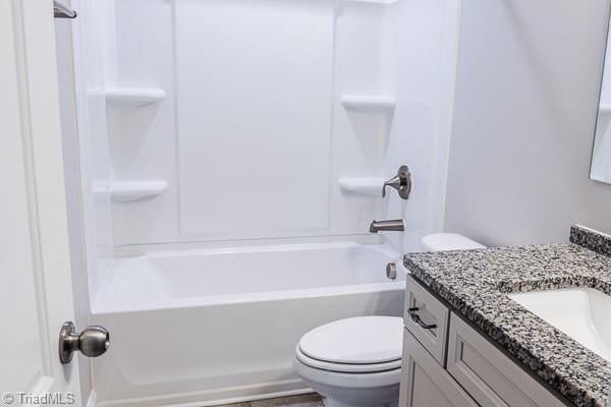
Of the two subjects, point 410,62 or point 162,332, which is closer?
point 162,332

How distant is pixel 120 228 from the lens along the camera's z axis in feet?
8.98

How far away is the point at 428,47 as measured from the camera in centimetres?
245

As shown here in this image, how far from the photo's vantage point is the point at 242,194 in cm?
288

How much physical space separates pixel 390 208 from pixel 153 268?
1.41 m

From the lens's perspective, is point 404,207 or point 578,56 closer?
point 578,56

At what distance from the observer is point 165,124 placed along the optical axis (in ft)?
8.82

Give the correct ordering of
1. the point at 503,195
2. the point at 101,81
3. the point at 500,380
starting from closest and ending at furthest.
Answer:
the point at 500,380 < the point at 503,195 < the point at 101,81

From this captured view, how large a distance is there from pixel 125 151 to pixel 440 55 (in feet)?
5.56

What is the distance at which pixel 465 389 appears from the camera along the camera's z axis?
1.10m

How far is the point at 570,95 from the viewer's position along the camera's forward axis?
1563mm

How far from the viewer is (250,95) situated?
2.78 meters

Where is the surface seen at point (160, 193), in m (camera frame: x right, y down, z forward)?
(-0.80, -0.05, 2.72)

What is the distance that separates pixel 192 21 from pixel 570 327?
2272mm

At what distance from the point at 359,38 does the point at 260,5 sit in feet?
1.99

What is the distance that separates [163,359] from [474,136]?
5.36 feet

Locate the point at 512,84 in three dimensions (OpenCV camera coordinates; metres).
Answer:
(0.78, -0.44, 1.85)

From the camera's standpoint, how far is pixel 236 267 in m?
2.86

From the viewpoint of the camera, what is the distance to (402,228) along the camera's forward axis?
8.95 feet

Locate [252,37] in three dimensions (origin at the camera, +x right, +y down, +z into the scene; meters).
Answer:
(-0.29, -0.92, 2.72)

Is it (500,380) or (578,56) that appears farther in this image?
(578,56)

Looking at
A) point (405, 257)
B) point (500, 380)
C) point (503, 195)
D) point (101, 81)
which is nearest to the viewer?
point (500, 380)

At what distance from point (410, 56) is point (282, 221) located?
1183mm
